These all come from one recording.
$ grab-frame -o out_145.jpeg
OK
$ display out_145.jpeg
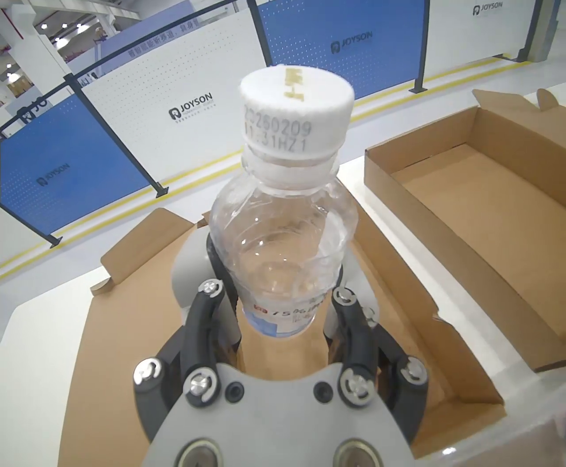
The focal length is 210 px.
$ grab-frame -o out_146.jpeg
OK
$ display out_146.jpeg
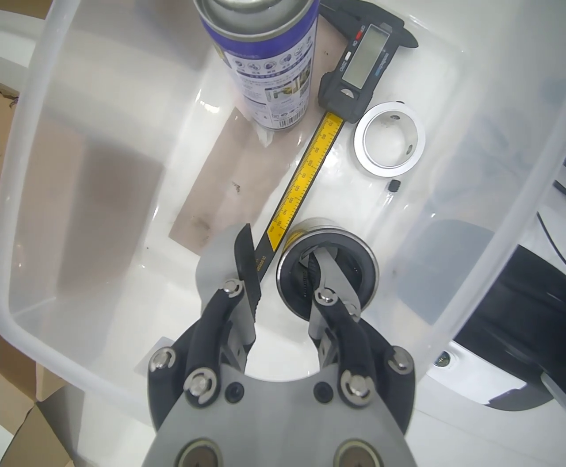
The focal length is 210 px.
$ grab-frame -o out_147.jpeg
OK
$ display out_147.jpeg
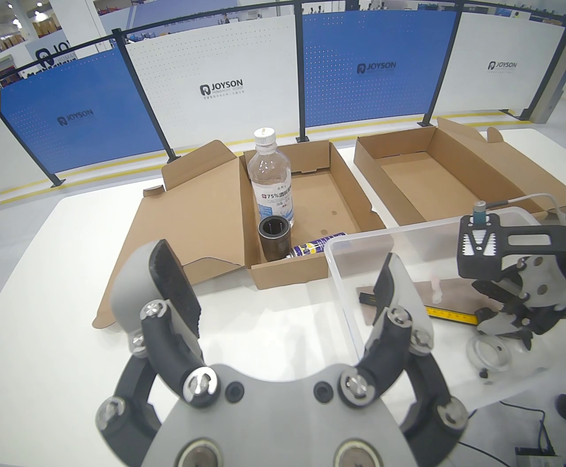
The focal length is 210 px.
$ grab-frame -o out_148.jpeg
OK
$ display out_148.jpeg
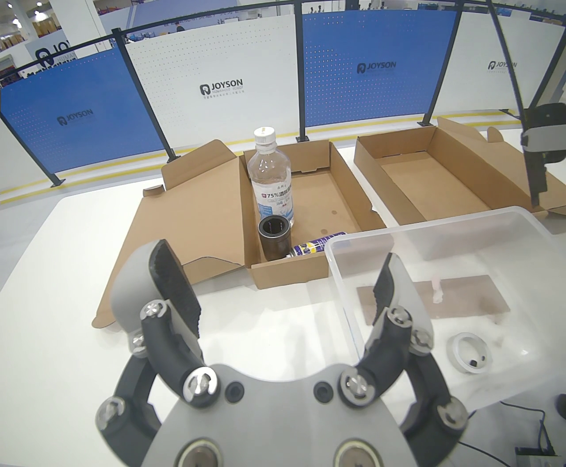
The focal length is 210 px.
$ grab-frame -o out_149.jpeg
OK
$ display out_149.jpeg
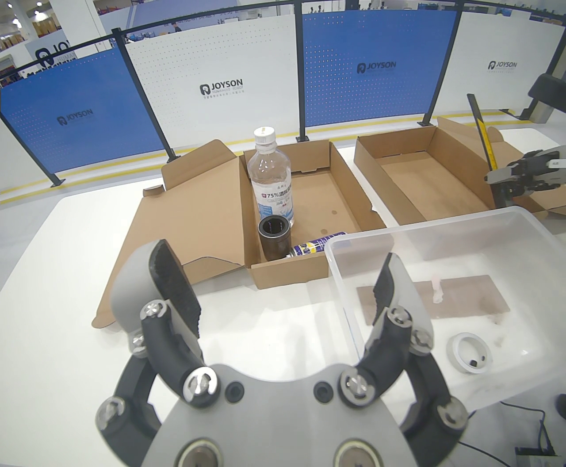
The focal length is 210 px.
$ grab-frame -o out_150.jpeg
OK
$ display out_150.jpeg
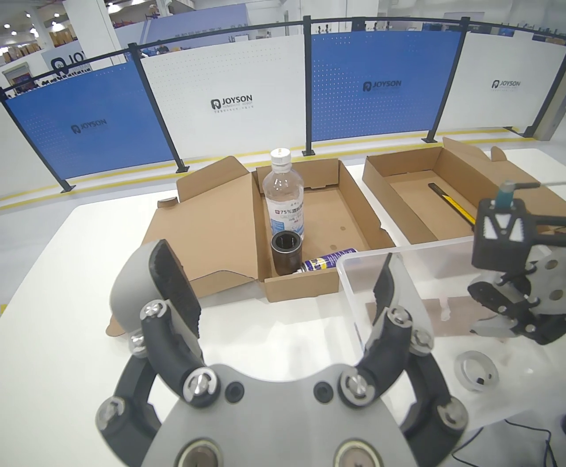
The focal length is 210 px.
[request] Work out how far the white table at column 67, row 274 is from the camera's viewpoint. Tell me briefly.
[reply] It's about 427 millimeters away.
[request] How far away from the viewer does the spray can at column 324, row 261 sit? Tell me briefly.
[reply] I'd say 342 millimeters.
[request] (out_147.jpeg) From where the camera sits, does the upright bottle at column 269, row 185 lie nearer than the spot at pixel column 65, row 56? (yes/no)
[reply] yes
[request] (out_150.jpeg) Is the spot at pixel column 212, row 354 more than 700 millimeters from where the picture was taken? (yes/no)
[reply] no
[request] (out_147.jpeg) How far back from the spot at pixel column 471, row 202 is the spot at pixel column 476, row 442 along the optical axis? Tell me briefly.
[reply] 222 millimeters more distance.
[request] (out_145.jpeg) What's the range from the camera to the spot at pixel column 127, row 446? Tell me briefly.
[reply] 205 millimeters or so.
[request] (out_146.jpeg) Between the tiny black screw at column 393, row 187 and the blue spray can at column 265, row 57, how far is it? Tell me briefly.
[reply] About 121 millimeters.
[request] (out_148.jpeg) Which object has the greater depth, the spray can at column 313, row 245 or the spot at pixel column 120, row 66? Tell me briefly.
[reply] The spot at pixel column 120, row 66 is more distant.
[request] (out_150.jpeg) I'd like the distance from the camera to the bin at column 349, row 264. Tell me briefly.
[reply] I'd say 286 millimeters.
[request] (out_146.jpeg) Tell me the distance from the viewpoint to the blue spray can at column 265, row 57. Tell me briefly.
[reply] 75 millimeters.
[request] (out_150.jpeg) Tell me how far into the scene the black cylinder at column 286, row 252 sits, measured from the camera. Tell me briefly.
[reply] It's roughly 326 millimeters from the lens.
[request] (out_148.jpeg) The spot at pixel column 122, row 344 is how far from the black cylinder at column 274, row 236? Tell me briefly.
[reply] Somewhere around 280 millimeters.
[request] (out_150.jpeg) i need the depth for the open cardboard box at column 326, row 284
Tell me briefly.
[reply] Somewhere near 329 millimeters.
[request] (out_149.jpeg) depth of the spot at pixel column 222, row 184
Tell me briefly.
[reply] Estimated at 437 millimeters.
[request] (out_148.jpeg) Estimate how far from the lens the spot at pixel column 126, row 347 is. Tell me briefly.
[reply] Around 303 millimeters.
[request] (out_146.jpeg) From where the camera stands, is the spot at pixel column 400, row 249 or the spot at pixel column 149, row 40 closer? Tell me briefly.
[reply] The spot at pixel column 149, row 40 is nearer the lens.
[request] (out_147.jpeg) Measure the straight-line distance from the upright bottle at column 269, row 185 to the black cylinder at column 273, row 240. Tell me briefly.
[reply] About 83 millimeters, straight-line.
